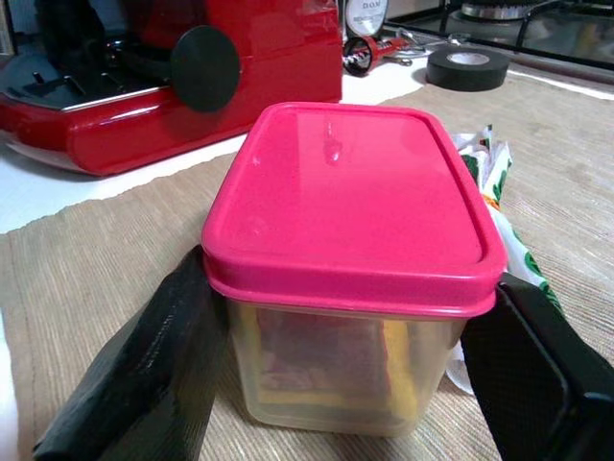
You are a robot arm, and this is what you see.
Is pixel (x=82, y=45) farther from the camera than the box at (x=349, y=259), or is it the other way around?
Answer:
pixel (x=82, y=45)
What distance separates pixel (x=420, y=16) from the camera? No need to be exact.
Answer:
52 cm
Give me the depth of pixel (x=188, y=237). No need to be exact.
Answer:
19 cm
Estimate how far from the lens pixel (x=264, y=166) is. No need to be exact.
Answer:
11 cm
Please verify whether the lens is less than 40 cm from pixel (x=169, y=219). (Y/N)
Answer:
Y
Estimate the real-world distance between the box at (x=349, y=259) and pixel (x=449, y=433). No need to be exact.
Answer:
8 cm
